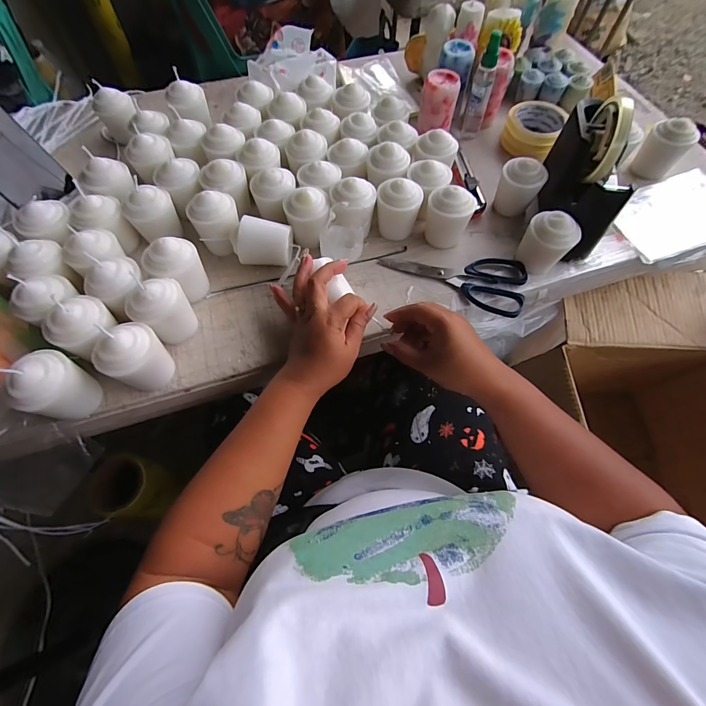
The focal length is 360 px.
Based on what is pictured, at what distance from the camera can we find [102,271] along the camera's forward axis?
0.368 m

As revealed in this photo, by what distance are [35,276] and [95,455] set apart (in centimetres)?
20.3

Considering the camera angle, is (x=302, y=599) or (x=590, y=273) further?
(x=590, y=273)

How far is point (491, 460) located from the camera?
18.09 inches

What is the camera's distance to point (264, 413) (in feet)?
1.119

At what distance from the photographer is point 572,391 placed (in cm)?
50.2

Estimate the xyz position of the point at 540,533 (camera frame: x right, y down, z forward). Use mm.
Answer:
(121, 116, 230)

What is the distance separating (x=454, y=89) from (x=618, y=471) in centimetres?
51.9

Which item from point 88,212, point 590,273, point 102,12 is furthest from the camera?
point 102,12

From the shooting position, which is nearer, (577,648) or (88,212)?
(577,648)

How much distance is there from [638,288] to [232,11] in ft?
4.551

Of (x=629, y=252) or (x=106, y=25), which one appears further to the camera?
(x=106, y=25)

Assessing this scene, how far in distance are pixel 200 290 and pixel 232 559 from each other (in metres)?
0.292

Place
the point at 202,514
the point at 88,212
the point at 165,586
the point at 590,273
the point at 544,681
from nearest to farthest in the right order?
the point at 544,681 < the point at 165,586 < the point at 202,514 < the point at 88,212 < the point at 590,273

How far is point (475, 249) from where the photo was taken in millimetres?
477

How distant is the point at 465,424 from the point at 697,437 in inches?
16.40

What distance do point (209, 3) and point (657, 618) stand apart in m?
1.543

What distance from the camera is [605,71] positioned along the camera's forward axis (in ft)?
2.054

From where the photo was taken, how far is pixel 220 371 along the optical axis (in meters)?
0.400

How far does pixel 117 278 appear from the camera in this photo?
0.373 m

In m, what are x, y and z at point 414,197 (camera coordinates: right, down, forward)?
(0.075, -0.192, 0.437)

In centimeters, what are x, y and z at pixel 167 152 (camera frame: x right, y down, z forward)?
(-25.0, -27.2, 48.2)

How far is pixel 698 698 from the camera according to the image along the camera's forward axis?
0.153 meters
